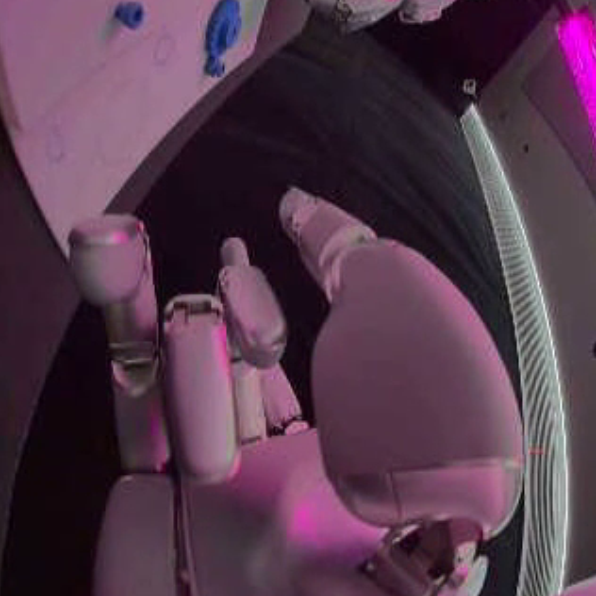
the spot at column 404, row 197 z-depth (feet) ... 4
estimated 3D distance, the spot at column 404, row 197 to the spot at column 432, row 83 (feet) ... 7
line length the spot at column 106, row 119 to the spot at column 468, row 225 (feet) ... 6
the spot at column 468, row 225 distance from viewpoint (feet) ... 5
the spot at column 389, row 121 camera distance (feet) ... 4
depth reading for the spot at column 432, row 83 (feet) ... 7
